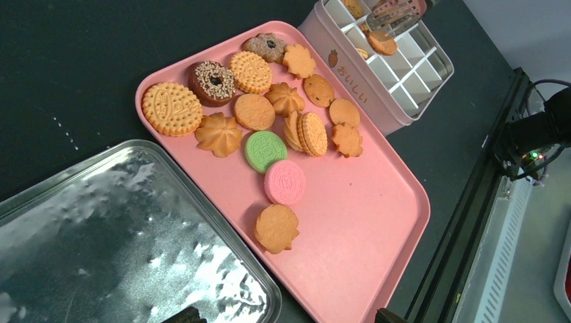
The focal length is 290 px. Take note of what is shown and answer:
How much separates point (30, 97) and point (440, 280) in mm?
441

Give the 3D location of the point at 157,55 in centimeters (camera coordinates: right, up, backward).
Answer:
(-12.0, 10.0, -26.8)

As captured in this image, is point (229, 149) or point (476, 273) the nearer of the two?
point (229, 149)

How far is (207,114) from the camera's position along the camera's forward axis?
27.0 centimetres

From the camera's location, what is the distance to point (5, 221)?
17.9 centimetres

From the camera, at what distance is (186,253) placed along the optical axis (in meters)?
0.226

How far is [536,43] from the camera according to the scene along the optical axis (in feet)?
2.266

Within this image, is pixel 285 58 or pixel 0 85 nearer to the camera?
pixel 0 85

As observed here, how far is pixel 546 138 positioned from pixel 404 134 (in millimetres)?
282

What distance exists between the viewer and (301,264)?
0.270 metres

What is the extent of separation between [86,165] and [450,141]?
0.479 meters

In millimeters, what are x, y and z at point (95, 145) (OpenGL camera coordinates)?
(-146, 14, -220)

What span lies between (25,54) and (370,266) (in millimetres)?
353

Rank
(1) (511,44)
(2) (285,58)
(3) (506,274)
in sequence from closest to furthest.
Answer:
(2) (285,58) < (3) (506,274) < (1) (511,44)

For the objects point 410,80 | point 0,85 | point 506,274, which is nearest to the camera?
point 0,85

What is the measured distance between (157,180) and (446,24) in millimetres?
644

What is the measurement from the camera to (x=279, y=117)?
0.310m

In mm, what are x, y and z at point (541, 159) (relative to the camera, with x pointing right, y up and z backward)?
(501, 8, -573)

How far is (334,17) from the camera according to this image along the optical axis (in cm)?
35.2

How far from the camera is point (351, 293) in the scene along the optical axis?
28.6 centimetres

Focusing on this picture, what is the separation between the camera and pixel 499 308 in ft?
1.268

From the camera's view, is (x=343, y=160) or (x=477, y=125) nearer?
(x=343, y=160)

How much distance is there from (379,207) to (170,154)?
0.766 feet
